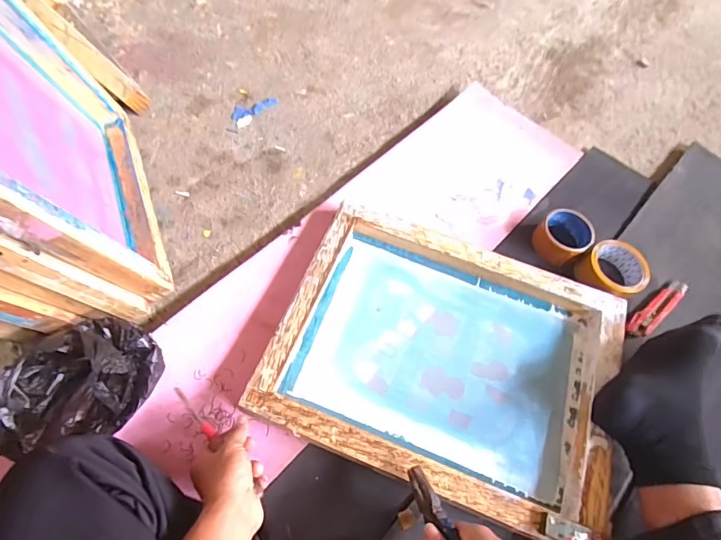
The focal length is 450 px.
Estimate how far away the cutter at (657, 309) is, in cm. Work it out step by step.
Opposite edges: (628, 337), (682, 282)
Real span across the view: about 12.6 cm
Span in the image = sqrt((682 - 628)^2 + (337 - 282)^2) = 77 px
Distance = focal length * real span / span in the image = 450 * 12.6 / 77 = 73.6 cm
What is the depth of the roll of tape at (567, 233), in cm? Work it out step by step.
Opposite edges: (540, 258), (584, 215)
Real span across the view: about 10.5 cm
Span in the image = sqrt((584 - 540)^2 + (258 - 215)^2) = 62 px
Distance = focal length * real span / span in the image = 450 * 10.5 / 62 = 76.2 cm
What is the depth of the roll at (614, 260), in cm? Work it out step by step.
Opposite edges: (573, 269), (650, 269)
Real span across the view: about 12.7 cm
Span in the image = 650 - 573 = 77 px
Distance = focal length * real span / span in the image = 450 * 12.7 / 77 = 74.2 cm
